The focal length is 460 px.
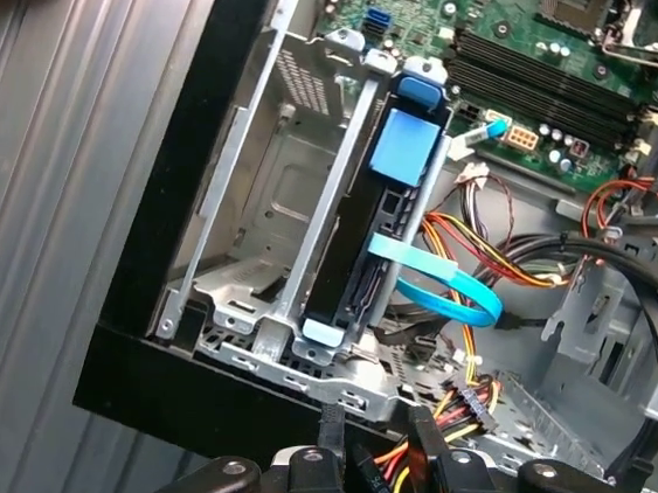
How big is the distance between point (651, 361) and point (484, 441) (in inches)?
4.62

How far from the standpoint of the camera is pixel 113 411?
183 millimetres

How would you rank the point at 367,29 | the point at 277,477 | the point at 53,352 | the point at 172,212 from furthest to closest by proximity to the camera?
1. the point at 53,352
2. the point at 367,29
3. the point at 172,212
4. the point at 277,477

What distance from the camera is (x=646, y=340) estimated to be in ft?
1.013

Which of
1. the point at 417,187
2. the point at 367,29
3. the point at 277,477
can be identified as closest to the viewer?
the point at 277,477

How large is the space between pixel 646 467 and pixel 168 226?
21.1cm

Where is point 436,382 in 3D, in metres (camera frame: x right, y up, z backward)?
(0.064, -0.081, -0.274)

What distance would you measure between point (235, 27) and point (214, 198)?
0.209 feet

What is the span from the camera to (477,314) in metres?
0.221

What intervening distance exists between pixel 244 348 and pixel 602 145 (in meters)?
0.282

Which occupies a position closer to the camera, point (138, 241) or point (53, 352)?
point (138, 241)

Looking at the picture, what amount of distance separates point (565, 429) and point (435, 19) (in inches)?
10.78

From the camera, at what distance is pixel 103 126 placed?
35.7 centimetres

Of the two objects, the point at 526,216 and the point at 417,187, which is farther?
the point at 526,216

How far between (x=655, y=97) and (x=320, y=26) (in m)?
0.241

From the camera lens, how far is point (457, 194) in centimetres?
34.0

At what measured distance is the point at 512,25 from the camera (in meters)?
0.318

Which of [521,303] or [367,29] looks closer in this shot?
[367,29]

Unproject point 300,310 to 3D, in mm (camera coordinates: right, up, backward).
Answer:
(-12, -28, -202)

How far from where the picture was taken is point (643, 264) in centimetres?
25.0

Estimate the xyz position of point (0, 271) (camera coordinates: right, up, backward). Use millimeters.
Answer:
(-258, -20, -368)

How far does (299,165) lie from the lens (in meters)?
0.346

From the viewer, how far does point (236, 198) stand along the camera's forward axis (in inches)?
11.77
